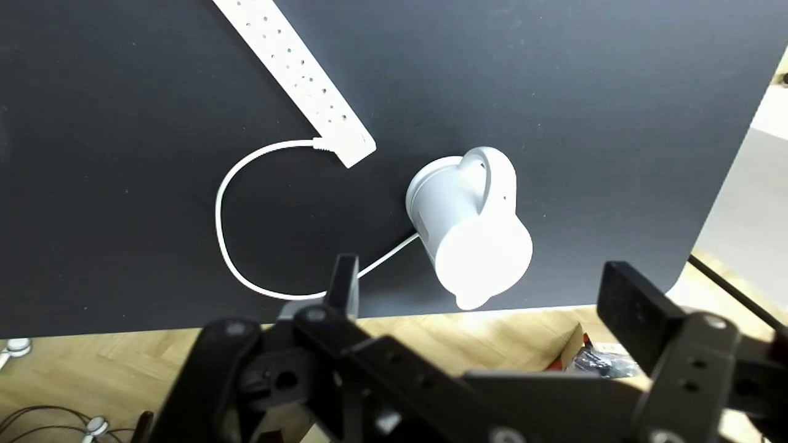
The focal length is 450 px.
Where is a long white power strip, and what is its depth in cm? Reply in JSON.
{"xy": [255, 17], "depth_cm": 52.7}
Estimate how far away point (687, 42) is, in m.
0.640
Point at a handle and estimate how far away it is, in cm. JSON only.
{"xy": [499, 199], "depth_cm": 51.4}
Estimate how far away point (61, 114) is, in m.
0.559
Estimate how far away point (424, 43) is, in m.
0.584
